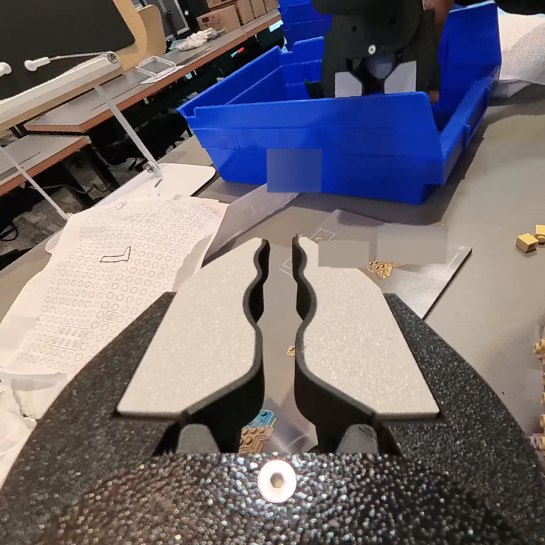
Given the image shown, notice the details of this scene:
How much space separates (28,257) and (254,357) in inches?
19.63

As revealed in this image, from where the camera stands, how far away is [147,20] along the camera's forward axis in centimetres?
160.0

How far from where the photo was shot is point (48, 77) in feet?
1.24

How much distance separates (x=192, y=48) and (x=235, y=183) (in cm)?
218.9

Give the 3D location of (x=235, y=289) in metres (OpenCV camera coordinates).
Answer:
(-0.011, 0.005, 0.097)

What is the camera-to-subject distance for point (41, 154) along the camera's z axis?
1408 millimetres

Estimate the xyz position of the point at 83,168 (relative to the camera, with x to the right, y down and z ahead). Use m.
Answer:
(-1.538, -0.852, 2.600)

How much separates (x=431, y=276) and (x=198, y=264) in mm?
195

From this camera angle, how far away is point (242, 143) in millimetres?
348

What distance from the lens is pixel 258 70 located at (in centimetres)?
44.2

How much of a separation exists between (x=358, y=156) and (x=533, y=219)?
145mm

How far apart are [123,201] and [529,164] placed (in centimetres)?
42.7

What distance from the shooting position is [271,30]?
2.19 metres

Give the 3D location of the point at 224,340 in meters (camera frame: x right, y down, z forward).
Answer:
(-0.012, 0.017, 0.079)

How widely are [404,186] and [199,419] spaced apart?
0.27 meters

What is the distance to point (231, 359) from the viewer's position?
0.07m

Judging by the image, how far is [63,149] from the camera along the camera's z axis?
137.8cm

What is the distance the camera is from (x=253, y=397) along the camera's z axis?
73 mm
